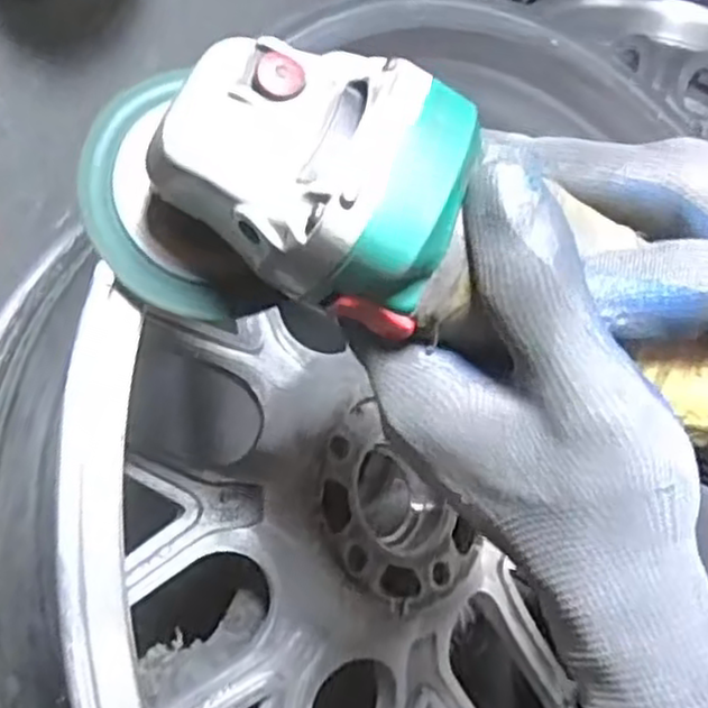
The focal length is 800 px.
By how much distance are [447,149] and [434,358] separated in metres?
0.064

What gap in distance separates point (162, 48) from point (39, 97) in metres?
0.118

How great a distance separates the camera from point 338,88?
0.230 m

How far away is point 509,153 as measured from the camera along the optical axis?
258 millimetres

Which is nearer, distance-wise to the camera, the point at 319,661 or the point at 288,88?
the point at 288,88

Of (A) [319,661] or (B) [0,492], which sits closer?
(B) [0,492]

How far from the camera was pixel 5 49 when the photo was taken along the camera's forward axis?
17.03 inches

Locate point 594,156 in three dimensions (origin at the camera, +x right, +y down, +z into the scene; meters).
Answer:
(0.077, -0.064, 0.256)

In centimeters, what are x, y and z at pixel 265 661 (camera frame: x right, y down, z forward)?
(-5.2, 17.3, 49.2)

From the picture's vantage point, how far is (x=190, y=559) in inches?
18.77

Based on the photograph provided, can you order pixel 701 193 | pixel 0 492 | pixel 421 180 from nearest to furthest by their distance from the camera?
pixel 421 180 → pixel 701 193 → pixel 0 492

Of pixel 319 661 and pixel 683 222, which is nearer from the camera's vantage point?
pixel 683 222

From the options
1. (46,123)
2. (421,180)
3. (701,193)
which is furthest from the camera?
(46,123)

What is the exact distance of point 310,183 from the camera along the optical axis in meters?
0.217

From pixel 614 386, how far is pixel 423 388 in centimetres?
5.7

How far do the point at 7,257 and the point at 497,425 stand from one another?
39.7 centimetres

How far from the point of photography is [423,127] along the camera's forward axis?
0.729 feet

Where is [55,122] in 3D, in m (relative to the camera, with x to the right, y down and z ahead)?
(-0.197, -0.153, 0.506)

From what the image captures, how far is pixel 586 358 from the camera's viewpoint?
0.698ft

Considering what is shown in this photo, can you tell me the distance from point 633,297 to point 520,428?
0.047 meters

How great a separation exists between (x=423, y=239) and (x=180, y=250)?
102 millimetres

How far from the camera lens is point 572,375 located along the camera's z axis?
0.214 metres

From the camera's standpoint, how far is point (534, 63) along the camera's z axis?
0.471 m
